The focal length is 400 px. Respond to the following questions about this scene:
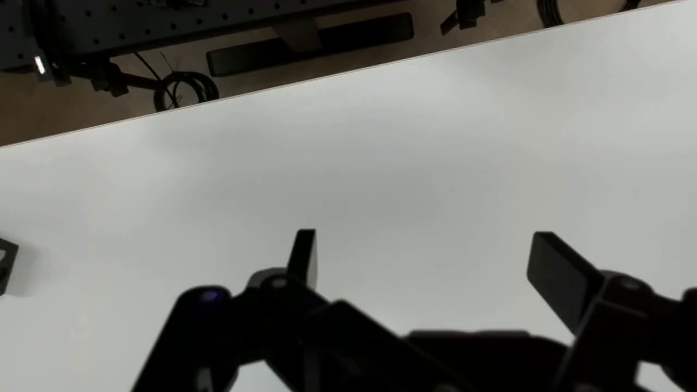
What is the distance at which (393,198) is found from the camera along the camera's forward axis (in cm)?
53.5

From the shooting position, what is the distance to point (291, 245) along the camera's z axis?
54.8 centimetres

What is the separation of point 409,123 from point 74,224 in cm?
46.7

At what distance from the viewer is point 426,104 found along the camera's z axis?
508 millimetres

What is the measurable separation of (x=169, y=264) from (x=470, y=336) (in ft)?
1.768

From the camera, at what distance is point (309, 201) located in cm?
53.4

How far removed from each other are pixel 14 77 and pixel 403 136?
1435mm

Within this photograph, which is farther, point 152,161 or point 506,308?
point 506,308

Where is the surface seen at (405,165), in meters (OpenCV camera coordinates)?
(0.072, -0.042, 0.525)

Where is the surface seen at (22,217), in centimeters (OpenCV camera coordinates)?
(-44.0, 2.6, 53.6)

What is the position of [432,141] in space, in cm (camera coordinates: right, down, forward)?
(10.6, -7.4, 51.8)

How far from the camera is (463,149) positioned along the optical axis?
52.2 centimetres

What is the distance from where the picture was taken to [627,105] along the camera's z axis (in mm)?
512

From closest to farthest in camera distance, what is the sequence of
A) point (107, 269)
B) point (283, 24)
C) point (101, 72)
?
point (283, 24) → point (101, 72) → point (107, 269)

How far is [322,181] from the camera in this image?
528 mm

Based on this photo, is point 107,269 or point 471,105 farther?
point 107,269

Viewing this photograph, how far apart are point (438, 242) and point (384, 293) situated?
0.106 m

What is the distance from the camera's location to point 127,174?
1.719ft

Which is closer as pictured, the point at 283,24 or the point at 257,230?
the point at 283,24

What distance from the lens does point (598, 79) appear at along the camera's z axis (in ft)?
1.655

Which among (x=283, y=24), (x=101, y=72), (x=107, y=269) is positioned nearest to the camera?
(x=283, y=24)

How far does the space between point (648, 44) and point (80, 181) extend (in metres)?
0.744

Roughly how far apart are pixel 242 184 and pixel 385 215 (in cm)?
19.5
